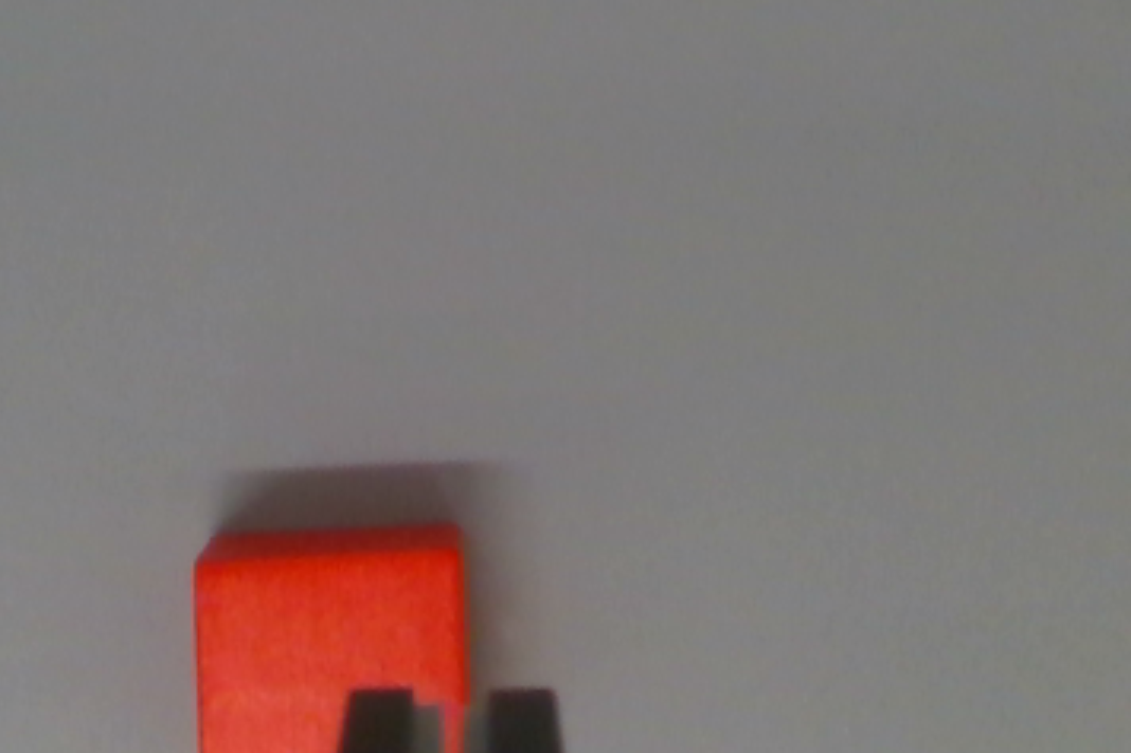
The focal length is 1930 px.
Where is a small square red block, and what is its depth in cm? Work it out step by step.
Pixel: (312, 617)
Edges: (197, 683), (467, 670)
Apparent span = sqrt((467 - 197)^2 + (683 - 670)^2) = 270 px
Real span ≈ 4.4 cm
Distance from the camera = focal length * real span / apparent span = 1930 * 4.4 / 270 = 31.5 cm
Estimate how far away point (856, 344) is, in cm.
33.5
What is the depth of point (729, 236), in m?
0.335
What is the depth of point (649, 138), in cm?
33.5
